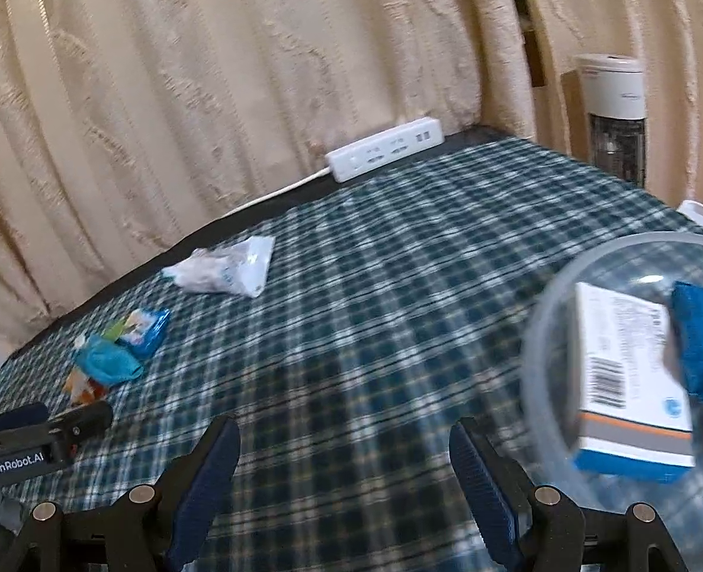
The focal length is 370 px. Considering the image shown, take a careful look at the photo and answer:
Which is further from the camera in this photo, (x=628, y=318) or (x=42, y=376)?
(x=42, y=376)

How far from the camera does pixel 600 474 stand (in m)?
0.117

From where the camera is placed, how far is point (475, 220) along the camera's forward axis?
327 mm

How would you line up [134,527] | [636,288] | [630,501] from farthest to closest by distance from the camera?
[636,288] → [630,501] → [134,527]

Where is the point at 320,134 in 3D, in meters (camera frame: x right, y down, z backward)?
(-0.047, -0.236, -0.533)

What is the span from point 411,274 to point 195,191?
16.17 inches

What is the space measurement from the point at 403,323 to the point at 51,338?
2.228 feet

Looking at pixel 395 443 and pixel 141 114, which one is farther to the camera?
pixel 141 114

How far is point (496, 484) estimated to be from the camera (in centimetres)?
7.3

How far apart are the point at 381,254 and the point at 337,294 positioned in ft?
0.194

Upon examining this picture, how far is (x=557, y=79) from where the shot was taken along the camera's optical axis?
456 mm

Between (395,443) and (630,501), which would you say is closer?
(630,501)

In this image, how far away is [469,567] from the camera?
0.114 meters

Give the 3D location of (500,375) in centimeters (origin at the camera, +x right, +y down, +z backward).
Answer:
(8.5, 4.9, -19.0)

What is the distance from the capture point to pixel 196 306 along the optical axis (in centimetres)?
38.3

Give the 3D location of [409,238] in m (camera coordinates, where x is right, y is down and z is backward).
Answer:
(0.054, -0.044, -0.336)

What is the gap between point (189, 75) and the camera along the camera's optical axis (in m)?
0.422

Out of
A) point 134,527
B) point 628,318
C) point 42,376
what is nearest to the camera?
point 134,527

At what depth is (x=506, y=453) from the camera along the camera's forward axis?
0.153 metres

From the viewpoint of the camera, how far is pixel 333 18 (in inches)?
16.84

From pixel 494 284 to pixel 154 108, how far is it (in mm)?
505

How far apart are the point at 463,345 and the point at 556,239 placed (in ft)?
0.438

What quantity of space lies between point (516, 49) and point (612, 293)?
0.452 meters
